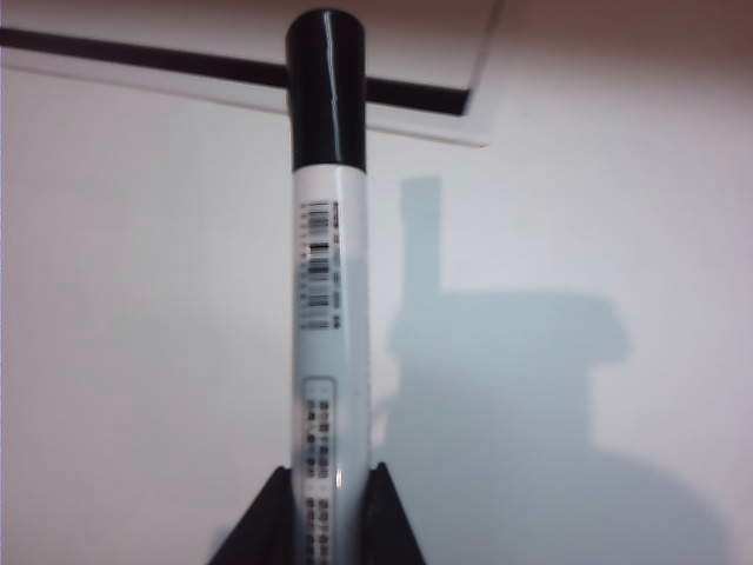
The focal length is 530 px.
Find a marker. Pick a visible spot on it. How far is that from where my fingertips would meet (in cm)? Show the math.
Where the fingertips would meet: at (333, 489), depth ≈ 9.6 cm
Marker: at (328, 284), depth ≈ 9.5 cm
Forward = object depth − fingertip depth = 9.5 − 9.6 = -0.1 cm
Right of the fingertips ≈ -0.1 cm
Down from the fingertips ≈ -3.7 cm
Total distance = √(forward² + right² + down²) = √((-0.1)² + (-0.1)² + (-3.7)²) = 3.7 cm
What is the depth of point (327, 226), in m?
0.10
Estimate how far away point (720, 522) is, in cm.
16.6
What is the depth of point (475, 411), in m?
0.19
